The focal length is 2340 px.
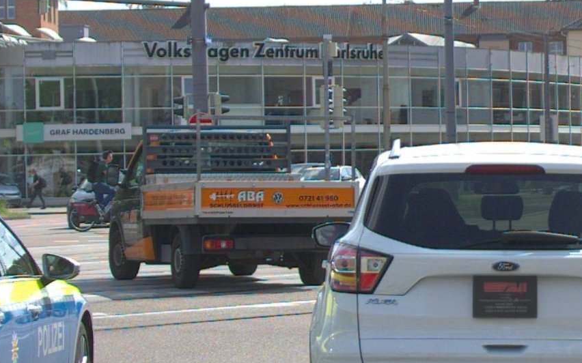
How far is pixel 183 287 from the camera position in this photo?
91.4 feet

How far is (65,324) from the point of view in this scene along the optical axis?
12.1 metres

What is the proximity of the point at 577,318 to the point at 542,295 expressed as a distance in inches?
7.7

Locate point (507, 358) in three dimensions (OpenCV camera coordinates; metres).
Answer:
(0.93, 0.76, 10.08)

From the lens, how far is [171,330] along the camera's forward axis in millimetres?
21034

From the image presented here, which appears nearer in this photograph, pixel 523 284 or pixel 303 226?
pixel 523 284

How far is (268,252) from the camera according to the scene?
27242mm

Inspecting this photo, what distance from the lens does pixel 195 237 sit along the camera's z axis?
29.4 m

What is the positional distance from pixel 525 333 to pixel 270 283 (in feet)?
61.7

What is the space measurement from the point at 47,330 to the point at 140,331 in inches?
369

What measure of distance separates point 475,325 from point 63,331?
2780 mm

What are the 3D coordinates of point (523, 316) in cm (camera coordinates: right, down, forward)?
(101, 59, 1013)

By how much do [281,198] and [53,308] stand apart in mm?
15108

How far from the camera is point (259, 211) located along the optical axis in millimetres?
26890

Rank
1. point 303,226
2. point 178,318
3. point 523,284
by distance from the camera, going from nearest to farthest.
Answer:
1. point 523,284
2. point 178,318
3. point 303,226

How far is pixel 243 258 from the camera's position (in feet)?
93.9

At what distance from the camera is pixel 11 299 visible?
431 inches

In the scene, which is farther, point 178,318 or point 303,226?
point 303,226

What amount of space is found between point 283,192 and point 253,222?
0.49 meters

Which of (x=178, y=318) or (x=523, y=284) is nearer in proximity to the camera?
(x=523, y=284)

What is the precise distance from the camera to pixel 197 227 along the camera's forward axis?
29.1 m

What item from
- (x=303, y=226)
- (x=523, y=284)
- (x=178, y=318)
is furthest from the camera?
(x=303, y=226)

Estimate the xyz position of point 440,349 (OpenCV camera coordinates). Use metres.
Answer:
(0.65, 0.72, 10.11)
